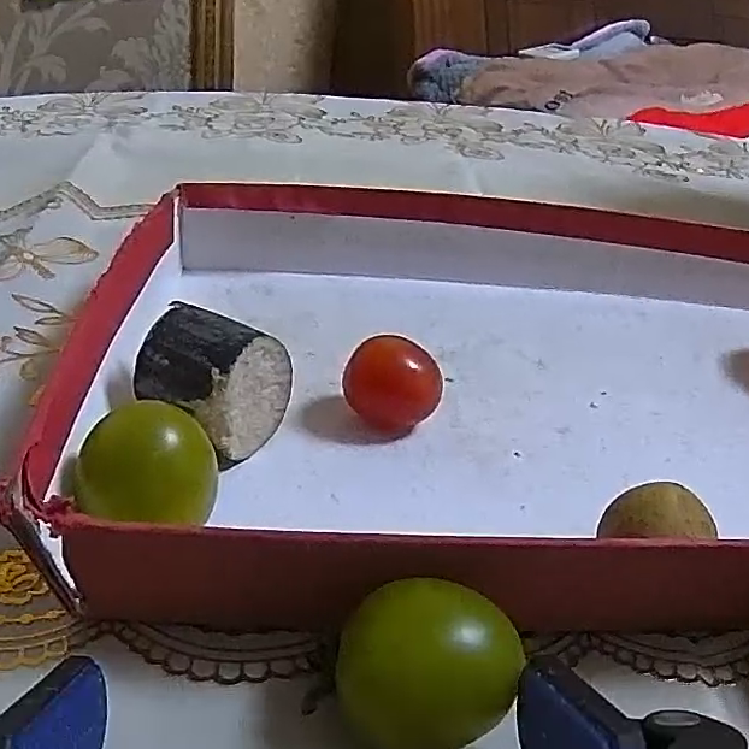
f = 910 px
Operator: If a curtain were drawn across the photo starting from the left edge, would the tray at pixel (599, 343) be hidden before the centre is?
Options: no | yes
Robot: no
Operator: If the screen darkens row by row starting at the bottom, which of the green fruit at pixel (431, 658) or the red tomato at pixel (391, 381) goes dark first?
Options: the red tomato | the green fruit
Robot: the green fruit
Operator: If someone denied that the green fruit at pixel (431, 658) is farther from the camera than the red tomato at pixel (391, 381), would they be wrong or right?
Options: right | wrong
Robot: right
